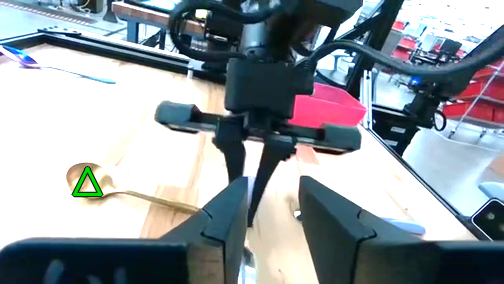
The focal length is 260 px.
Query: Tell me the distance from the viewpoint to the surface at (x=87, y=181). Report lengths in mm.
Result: 235
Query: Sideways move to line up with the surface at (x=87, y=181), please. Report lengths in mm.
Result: 165 to the left
